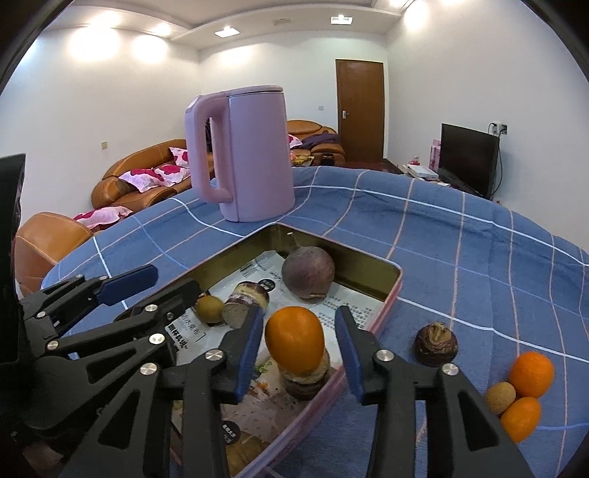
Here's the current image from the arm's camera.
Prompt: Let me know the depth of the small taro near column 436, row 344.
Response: 13.5 cm

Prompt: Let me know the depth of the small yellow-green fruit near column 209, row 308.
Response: 17.5 cm

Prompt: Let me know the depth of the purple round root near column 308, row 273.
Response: 18.6 cm

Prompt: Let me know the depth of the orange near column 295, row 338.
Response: 10.3 cm

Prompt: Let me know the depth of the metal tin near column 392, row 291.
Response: 14.7 cm

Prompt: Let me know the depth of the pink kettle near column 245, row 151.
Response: 29.9 cm

